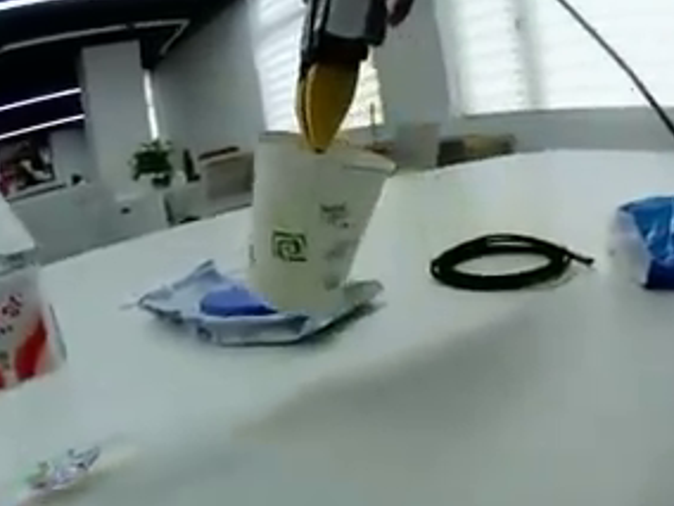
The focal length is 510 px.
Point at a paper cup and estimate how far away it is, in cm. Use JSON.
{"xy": [312, 198], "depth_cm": 22.9}
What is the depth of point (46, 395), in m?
0.323
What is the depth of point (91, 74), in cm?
512.8
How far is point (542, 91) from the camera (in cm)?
251.7
